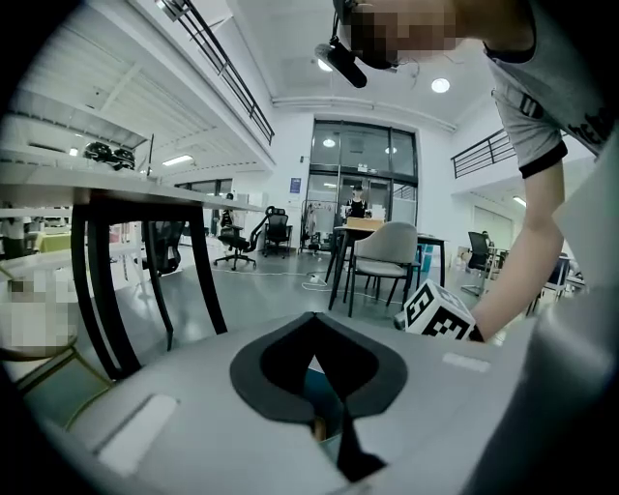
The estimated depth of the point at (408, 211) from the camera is 409 centimetres.
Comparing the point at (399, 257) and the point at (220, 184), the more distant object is the point at (220, 184).
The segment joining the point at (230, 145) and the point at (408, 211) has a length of 532 centimetres.
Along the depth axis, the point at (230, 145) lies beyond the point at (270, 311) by 177 centimetres.
